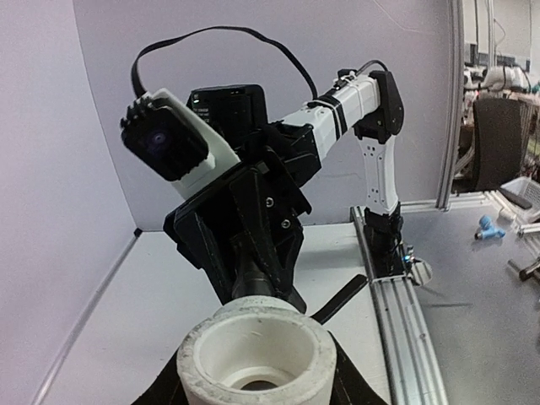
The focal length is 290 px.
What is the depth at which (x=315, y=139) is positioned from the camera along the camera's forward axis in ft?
1.03

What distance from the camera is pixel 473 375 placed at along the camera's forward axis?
1.174 feet

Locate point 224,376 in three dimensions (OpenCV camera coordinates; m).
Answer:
(-0.010, 0.047, 0.064)

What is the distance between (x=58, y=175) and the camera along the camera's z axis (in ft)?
2.02

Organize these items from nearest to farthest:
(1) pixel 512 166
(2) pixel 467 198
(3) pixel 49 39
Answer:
(3) pixel 49 39
(2) pixel 467 198
(1) pixel 512 166

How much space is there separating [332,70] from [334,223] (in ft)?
1.50

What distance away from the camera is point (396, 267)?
62.2 centimetres

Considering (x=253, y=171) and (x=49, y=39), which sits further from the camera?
(x=49, y=39)

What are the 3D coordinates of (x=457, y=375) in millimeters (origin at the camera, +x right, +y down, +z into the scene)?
(355, 324, 370)

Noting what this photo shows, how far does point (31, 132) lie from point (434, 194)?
1144 millimetres

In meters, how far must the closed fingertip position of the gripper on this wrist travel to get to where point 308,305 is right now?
0.54

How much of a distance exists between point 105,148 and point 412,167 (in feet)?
3.11

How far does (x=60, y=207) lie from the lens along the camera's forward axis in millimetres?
618

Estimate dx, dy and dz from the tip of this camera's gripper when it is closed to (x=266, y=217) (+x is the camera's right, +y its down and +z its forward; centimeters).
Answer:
(0.2, -4.1, 6.7)

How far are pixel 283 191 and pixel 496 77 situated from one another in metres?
2.04

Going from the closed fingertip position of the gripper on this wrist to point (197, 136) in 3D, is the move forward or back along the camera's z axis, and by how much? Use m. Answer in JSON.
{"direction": "forward", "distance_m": 0.066}

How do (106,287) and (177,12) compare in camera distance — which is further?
(106,287)

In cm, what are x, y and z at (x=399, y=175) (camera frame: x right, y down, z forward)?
(40.7, -6.3, 78.9)

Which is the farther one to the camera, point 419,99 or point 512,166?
point 512,166

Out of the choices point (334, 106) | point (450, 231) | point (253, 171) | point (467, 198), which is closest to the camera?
point (253, 171)

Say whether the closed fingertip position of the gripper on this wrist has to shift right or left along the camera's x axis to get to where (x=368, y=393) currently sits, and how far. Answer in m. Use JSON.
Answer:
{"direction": "right", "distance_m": 0.025}

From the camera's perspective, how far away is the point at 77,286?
0.65 metres

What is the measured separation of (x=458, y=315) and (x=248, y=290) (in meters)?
0.59

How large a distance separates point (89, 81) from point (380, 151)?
2.710ft

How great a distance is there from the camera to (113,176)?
0.86 metres

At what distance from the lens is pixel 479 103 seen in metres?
1.03

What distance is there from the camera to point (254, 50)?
0.65 metres
